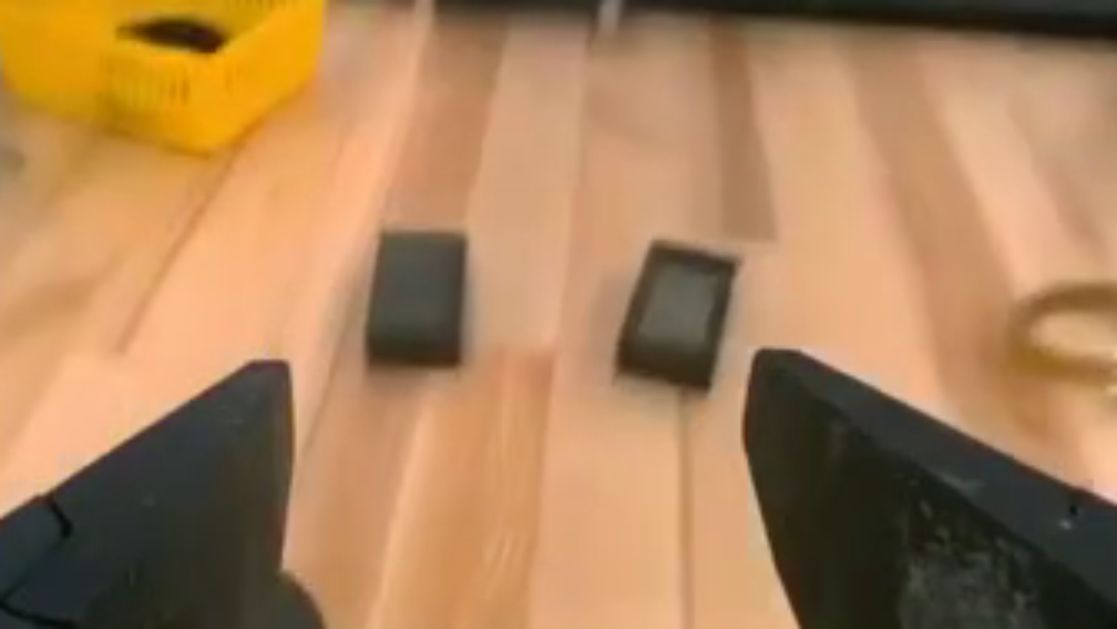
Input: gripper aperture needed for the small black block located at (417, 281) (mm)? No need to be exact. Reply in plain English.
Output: For the small black block located at (417, 281), the width is 34 mm.
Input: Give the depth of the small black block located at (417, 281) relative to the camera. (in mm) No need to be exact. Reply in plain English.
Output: The small black block located at (417, 281) appears at a camera distance of 406 mm.
